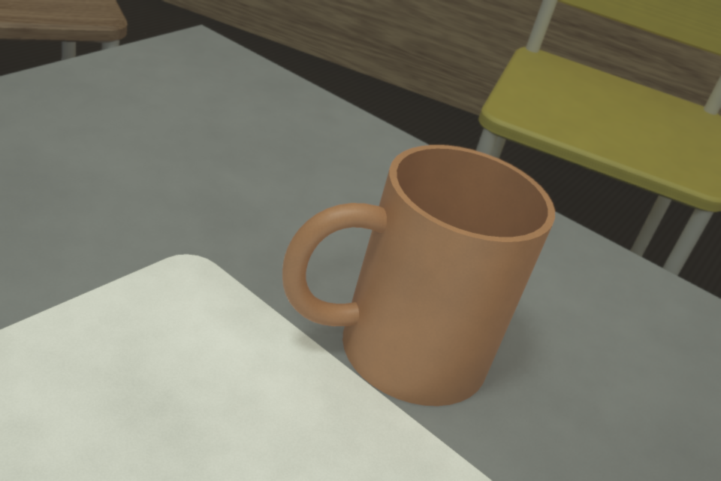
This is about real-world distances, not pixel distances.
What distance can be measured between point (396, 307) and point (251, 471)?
0.280 feet

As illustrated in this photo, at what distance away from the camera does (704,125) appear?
160.1 cm

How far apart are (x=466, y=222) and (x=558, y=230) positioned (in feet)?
0.472

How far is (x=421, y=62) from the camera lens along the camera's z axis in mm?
2493

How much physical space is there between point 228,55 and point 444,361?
34.2 cm

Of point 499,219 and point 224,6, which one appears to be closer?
point 499,219

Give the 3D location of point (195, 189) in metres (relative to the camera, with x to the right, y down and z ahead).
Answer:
(-0.091, -0.028, 0.453)

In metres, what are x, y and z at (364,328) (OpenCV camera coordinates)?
(0.002, 0.038, 0.354)

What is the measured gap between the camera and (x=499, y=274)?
0.318 meters

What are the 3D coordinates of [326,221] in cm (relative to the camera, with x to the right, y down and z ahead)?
(-1.3, -0.7, 32.2)

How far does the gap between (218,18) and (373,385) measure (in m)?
2.461

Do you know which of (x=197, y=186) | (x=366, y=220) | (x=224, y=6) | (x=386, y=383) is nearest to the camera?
(x=366, y=220)

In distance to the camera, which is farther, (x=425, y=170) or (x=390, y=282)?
(x=425, y=170)

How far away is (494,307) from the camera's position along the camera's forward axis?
1.083 ft

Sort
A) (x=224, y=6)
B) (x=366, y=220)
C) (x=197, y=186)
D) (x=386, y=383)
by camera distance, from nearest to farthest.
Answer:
(x=366, y=220), (x=386, y=383), (x=197, y=186), (x=224, y=6)

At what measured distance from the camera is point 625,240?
6.900 ft

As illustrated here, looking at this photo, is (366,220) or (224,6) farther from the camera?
(224,6)

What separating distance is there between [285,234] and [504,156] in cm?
195.8

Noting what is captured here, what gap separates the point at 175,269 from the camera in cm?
39.3

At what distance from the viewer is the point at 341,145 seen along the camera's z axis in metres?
0.529

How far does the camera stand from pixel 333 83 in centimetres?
246.8

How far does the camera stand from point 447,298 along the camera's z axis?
12.72 inches

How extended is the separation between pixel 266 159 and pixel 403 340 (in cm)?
19.3
